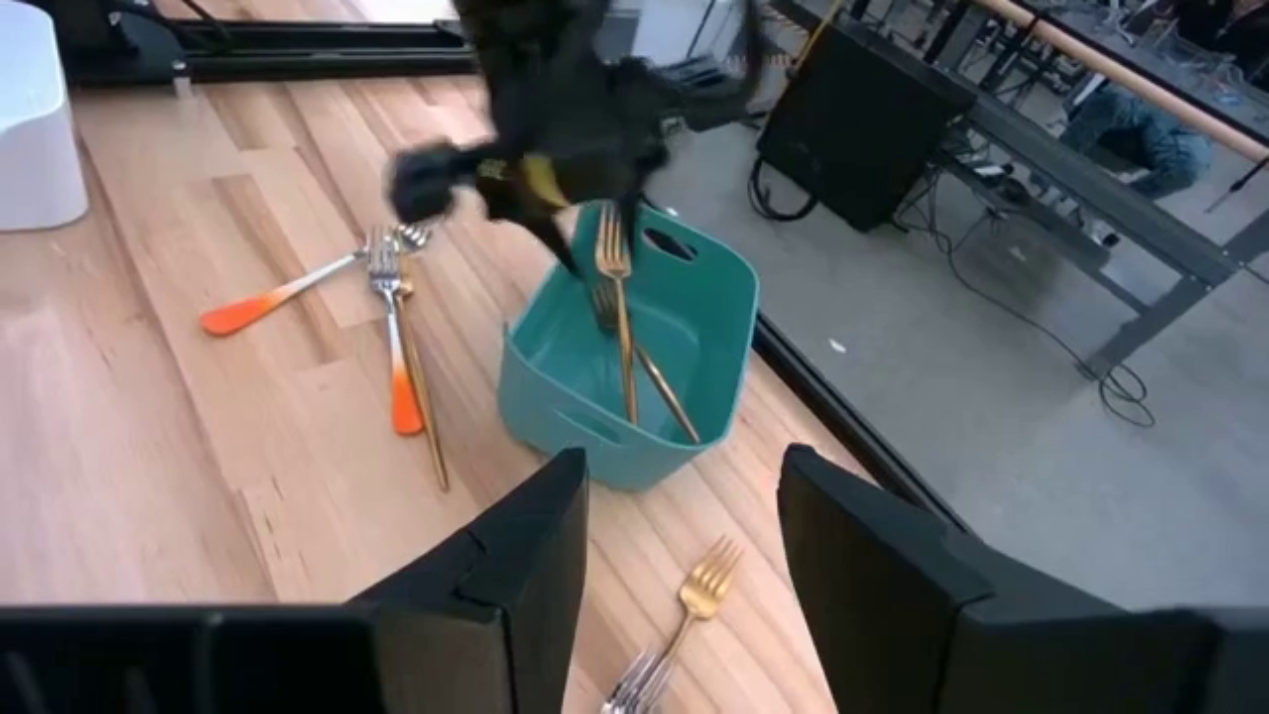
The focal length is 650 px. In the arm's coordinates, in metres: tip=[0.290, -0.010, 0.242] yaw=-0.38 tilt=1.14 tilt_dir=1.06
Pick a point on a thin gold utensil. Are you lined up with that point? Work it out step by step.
Thin gold utensil: pixel (601, 294)
Going straight down, the gripper lands: below the picture
Error right in the picture ~ 0.032 m
Error up in the picture ~ 0.313 m
Picture right, in the arm's axes = (cos(yaw), sin(yaw)) = (cos(-0.38), sin(-0.38)) = (0.929, -0.371)
Picture up, in the arm's axes = (-sin(yaw), cos(yaw)) = (0.371, 0.929)
Move = error right * picture right + error up * picture up = 0.032 * (0.929, -0.371) + 0.313 * (0.371, 0.929) = (0.146, 0.279) m
Goal = tip + move = (0.290, -0.010) + (0.146, 0.279) = (0.436, 0.269) m
Distance to move = sqrt(0.146**2 + 0.279**2) = 0.315 m
Lined up (within 0.02 m)? 0.315 >= 0.02, so no
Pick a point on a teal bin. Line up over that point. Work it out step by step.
Teal bin: pixel (694, 280)
Going straight down, the gripper lands: below the picture
Error right in the picture ~ 0.104 m
Error up in the picture ~ 0.336 m
Picture right, in the arm's axes = (cos(yaw), sin(yaw)) = (cos(-0.38), sin(-0.38)) = (0.929, -0.371)
Picture up, in the arm's axes = (-sin(yaw), cos(yaw)) = (0.371, 0.929)
Move = error right * picture right + error up * picture up = 0.104 * (0.929, -0.371) + 0.336 * (0.371, 0.929) = (0.221, 0.274) m
Goal = tip + move = (0.290, -0.010) + (0.221, 0.274) = (0.511, 0.264) m
Distance to move = sqrt(0.221**2 + 0.274**2) = 0.352 m
Lined up before the move (within 0.02 m)? 0.352 >= 0.02, so no
